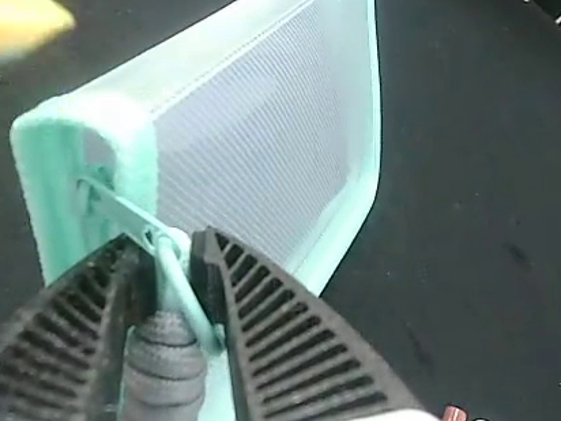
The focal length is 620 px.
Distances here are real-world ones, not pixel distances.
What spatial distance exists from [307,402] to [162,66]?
8.5 centimetres

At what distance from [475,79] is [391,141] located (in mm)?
87

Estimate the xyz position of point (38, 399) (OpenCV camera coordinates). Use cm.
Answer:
(-3.2, 2.5, 8.2)

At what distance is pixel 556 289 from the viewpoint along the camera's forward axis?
0.35 meters

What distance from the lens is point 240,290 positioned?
0.345 ft

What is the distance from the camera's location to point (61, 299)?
9.8 cm

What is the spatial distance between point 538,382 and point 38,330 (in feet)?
0.94

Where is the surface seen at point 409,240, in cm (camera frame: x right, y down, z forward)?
(6.6, 1.5, 32.8)

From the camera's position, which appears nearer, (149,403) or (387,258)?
(149,403)

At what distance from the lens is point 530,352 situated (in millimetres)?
327

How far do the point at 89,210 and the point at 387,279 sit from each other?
0.709 ft

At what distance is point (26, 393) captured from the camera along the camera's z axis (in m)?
0.08

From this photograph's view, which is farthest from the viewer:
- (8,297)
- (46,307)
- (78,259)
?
(8,297)

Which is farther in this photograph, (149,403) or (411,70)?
(411,70)

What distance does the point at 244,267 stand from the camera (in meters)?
0.11

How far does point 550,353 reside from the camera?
331 millimetres

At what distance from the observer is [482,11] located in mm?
429
